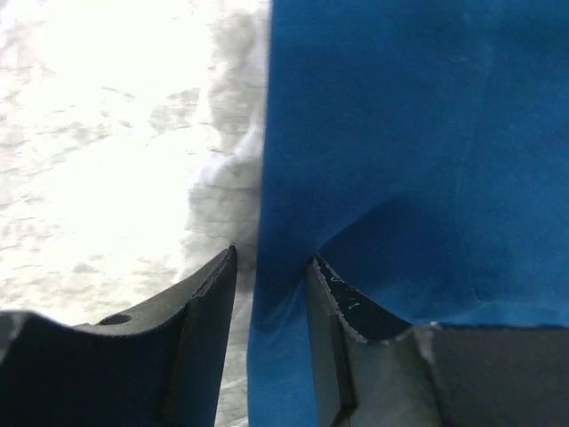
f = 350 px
### Give the straight-line distance between the blue cloth at (418,142) and the tool tip. Give it in millimeters.
75

